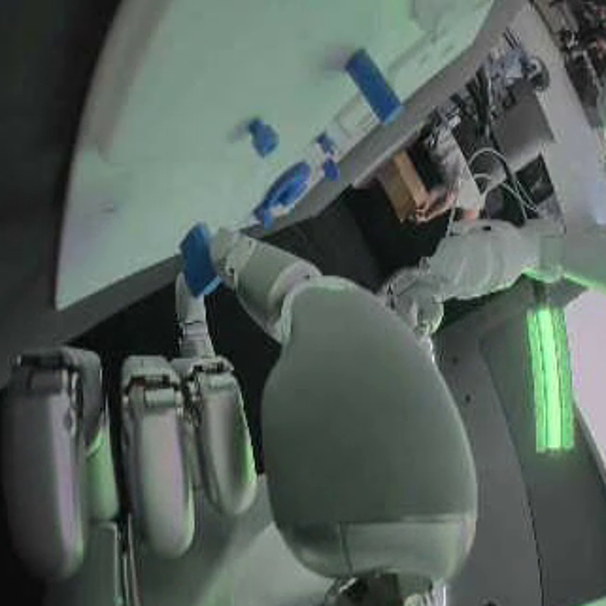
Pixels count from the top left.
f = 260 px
Between pixel (x=476, y=342) and pixel (x=204, y=72), the greater distance from the camera belongs to pixel (x=476, y=342).
From where the picture was taken, pixel (x=67, y=153) is about six centimetres away.
Measured point to point, pixel (x=384, y=95) and pixel (x=476, y=342) are two hundred eighty-two centimetres apart.
Looking through the camera, pixel (x=455, y=340) is about two hundred fifty-seven centimetres away.
From the camera's viewpoint, the farther of pixel (x=244, y=212) and pixel (x=384, y=95) is pixel (x=244, y=212).
In camera coordinates, pixel (x=404, y=74) has a depth of twenty-two centimetres.
As the crow flies, pixel (x=244, y=212) to pixel (x=404, y=74) is twenty-one centimetres.
